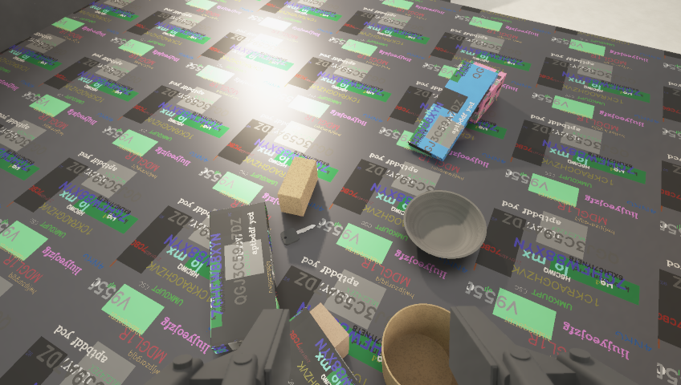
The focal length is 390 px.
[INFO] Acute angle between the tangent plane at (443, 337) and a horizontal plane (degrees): 85°
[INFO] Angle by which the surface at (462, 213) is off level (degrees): 42°
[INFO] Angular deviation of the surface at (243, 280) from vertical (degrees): 90°
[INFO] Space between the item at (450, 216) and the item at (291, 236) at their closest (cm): 12.7 cm
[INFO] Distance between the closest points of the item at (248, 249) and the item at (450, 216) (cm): 18.5 cm
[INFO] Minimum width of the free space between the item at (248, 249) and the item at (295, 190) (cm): 2.0 cm
